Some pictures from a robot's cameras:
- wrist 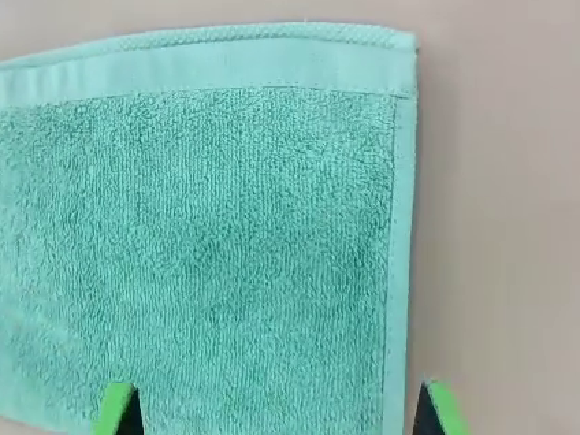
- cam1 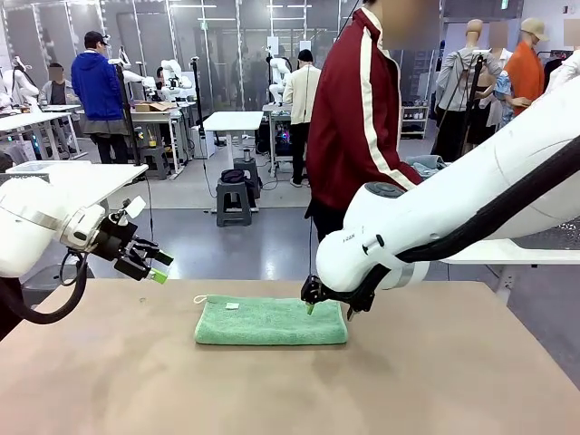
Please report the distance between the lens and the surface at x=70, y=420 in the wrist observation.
195 mm
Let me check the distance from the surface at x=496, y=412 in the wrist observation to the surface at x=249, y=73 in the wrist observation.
167 mm
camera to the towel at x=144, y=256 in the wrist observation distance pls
193 mm
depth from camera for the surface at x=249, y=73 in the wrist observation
184 mm
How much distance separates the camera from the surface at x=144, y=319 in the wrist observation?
195 mm
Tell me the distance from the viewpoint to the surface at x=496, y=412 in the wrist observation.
181 mm
